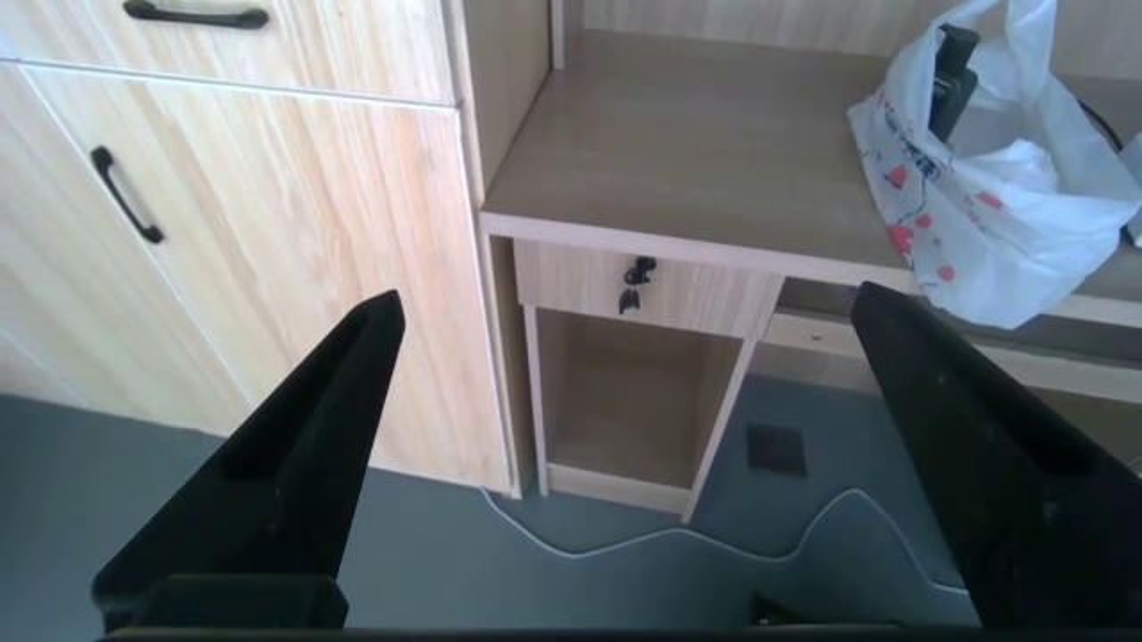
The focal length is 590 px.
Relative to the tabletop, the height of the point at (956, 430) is 297 mm.
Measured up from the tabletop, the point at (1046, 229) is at 82 mm.
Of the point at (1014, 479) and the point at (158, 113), the point at (1014, 479) is higher.
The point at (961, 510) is 290 mm above the tabletop.
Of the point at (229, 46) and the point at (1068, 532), the point at (1068, 532) is higher.
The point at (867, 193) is 0 mm above the tabletop.
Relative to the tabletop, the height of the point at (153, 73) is 109 mm.
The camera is 379 mm above the tabletop.
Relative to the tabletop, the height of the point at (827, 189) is 0 mm.
